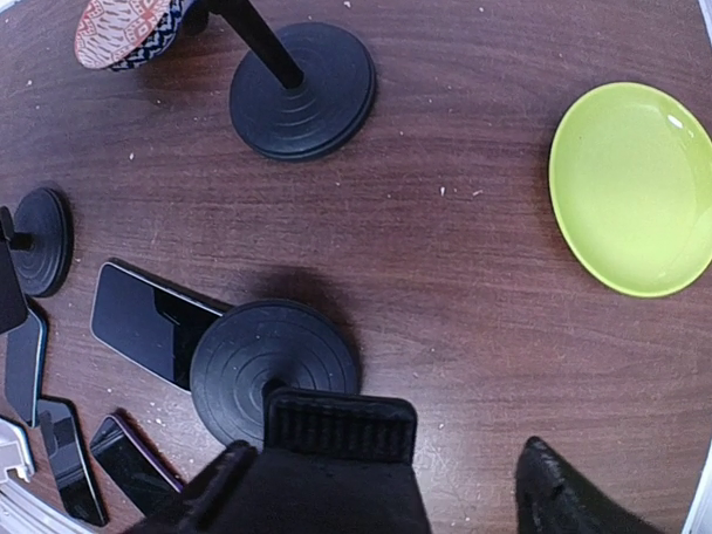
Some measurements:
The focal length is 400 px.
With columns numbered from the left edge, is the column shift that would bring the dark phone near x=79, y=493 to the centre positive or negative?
Positive.
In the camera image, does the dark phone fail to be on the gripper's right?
Yes.
